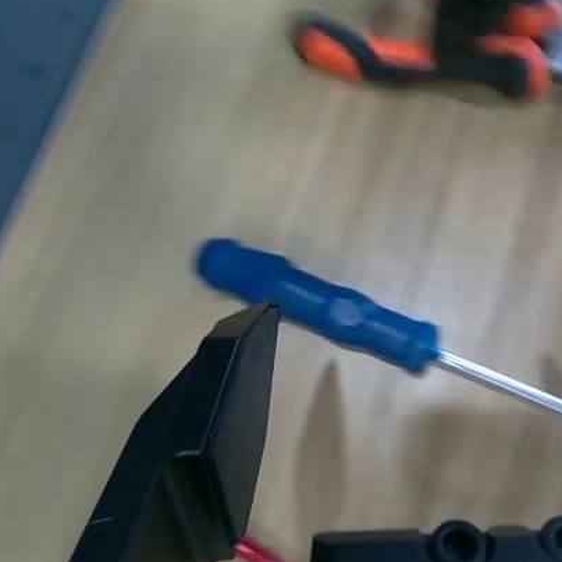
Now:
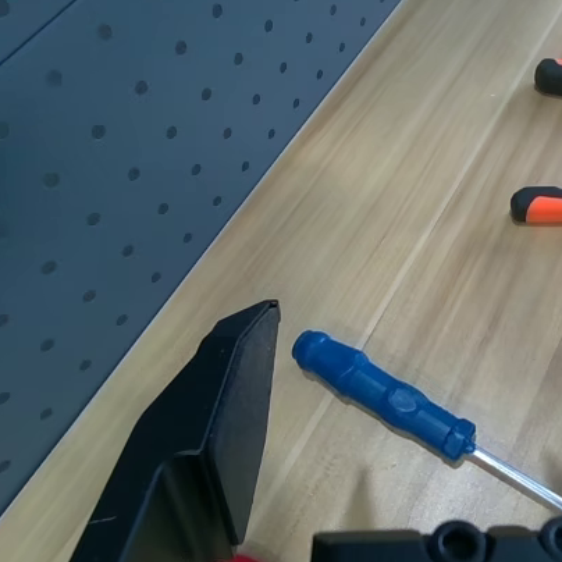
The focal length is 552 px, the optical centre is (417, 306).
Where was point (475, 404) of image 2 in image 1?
[432, 296]
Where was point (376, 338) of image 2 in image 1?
[299, 236]
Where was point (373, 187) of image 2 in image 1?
[259, 28]
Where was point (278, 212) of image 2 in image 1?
[136, 80]
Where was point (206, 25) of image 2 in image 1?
out of view
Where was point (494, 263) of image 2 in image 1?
[432, 116]
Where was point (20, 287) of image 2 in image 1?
out of view
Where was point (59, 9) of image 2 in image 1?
out of view
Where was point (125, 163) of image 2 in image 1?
out of view
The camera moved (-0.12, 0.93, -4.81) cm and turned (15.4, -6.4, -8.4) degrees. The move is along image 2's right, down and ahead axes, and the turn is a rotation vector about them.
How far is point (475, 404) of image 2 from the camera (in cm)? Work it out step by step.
In image 1: (432, 296)
Lens distortion: small
With the camera's turn undone = (432, 296) rotated by (-15.4, 6.4, 8.4) degrees = (486, 455)
Shift in y = 455 - 404 = 51 px
Pixels from centre = 455 - 306 = 149 px
Depth = (focal length · move down - pixels from centre · move ahead) / shift = (552 · 0.93 - 149 · (-4.81)) / 51 = (513.36 - (-716.69)) / 51 = 1230.05 / 51 = 24.1 cm
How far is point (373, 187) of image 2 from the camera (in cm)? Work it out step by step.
In image 1: (259, 28)
Lens distortion: small
With the camera's turn undone = (259, 28) rotated by (-15.4, 6.4, 8.4) degrees = (362, 186)
Shift in x = 362 - 373 = -11 px
Pixels from centre = 362 - 417 = -55 px
Depth = (focal length · move right - pixels from centre · move ahead) / shift = (552 · (-0.12) - (-55) · (-4.81)) / (-11) = (-66.24 - 264.55) / (-11) = -330.79 / (-11) = 30.1 cm
